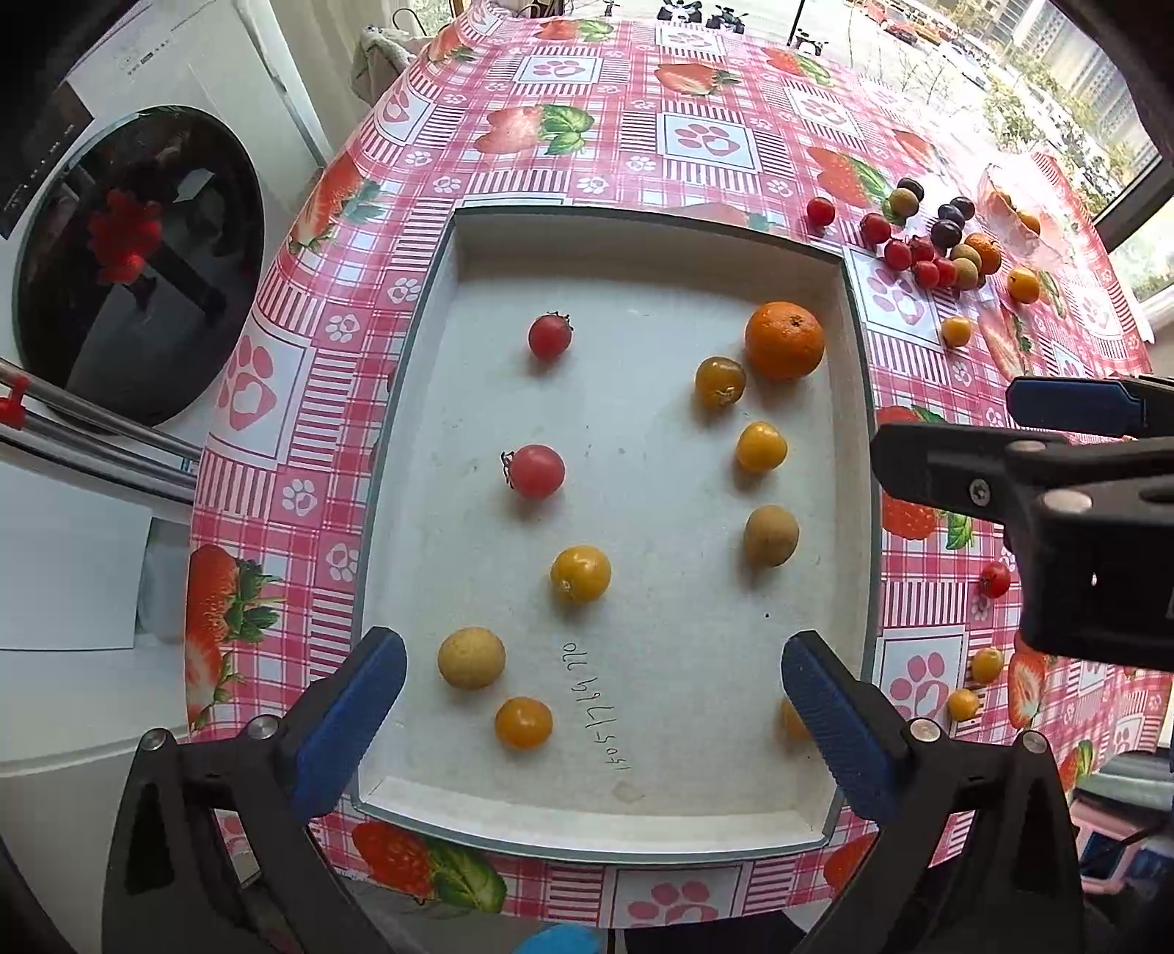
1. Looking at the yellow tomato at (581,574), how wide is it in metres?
0.024
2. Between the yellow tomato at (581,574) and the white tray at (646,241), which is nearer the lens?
yellow tomato
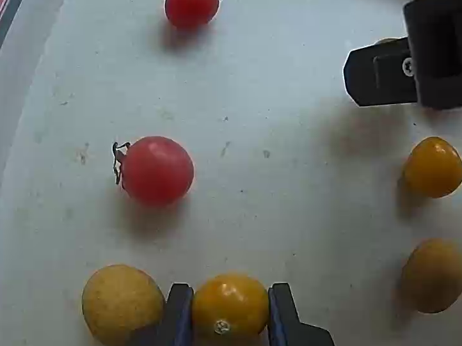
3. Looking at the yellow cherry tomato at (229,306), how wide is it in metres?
0.021
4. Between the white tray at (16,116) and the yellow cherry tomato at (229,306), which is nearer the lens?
yellow cherry tomato
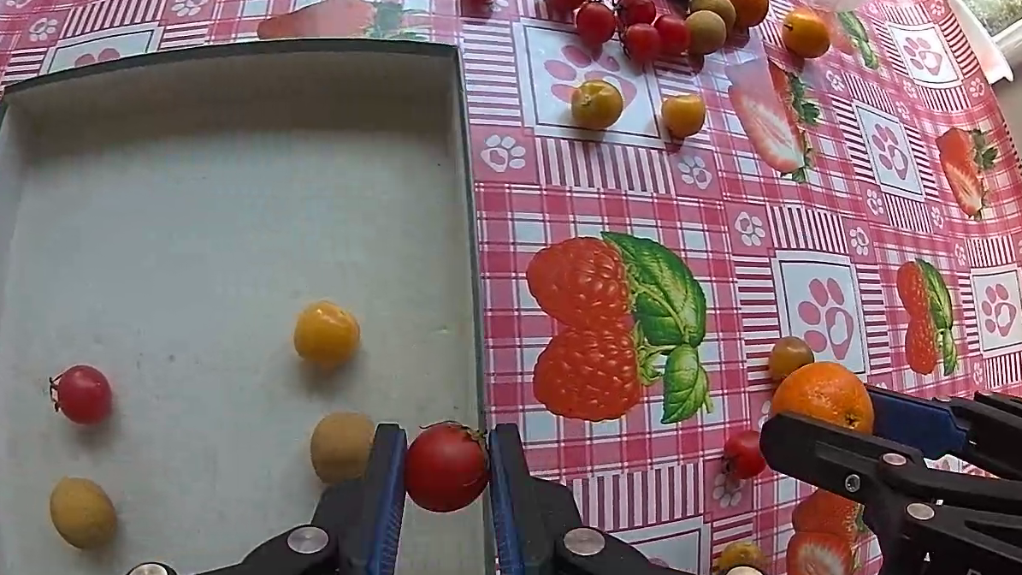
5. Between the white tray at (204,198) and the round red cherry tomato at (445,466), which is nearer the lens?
round red cherry tomato
